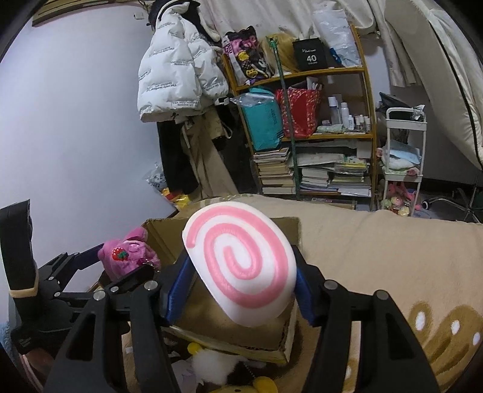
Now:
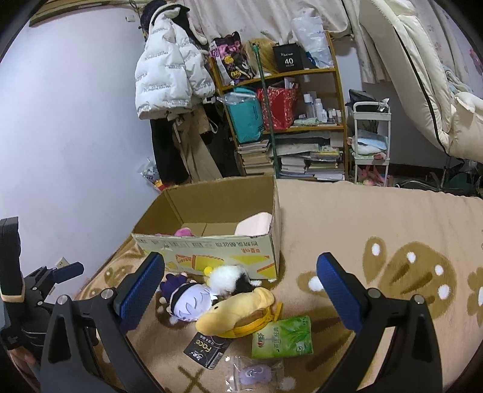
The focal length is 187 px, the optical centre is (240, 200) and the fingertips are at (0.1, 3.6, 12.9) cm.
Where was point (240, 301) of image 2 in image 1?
out of view
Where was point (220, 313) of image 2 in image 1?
out of view
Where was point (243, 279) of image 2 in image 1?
[241, 367]
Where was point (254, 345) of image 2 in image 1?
out of view
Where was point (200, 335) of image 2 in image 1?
out of view
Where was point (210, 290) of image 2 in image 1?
[195, 374]
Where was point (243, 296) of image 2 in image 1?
[240, 388]
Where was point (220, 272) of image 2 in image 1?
[207, 359]
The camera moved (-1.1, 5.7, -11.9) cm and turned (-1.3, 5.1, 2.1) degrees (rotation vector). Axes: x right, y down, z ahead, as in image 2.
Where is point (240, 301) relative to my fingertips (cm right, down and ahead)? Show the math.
Match in image 1: out of view, so can't triangulate
Depth by eye ≈ 21.0 cm
Right of the camera ≈ 0.0 cm
Down from the camera ≈ 12.5 cm
Offset = (right, down, depth) - fingertips = (0.0, 12.5, 21.0) - (0.1, 3.6, 12.9) = (-0.1, 8.9, 8.1) cm
Between the fingers? no
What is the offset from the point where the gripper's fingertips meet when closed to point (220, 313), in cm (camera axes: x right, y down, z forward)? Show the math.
Match in image 1: out of view, so can't triangulate
Depth by eye ≈ 18.9 cm
Right of the camera ≈ -2.3 cm
Down from the camera ≈ 13.2 cm
Offset = (right, down, depth) - fingertips = (-2.3, 13.2, 18.9) - (0.1, 3.6, 12.9) = (-2.4, 9.6, 6.0) cm
Between the fingers? no
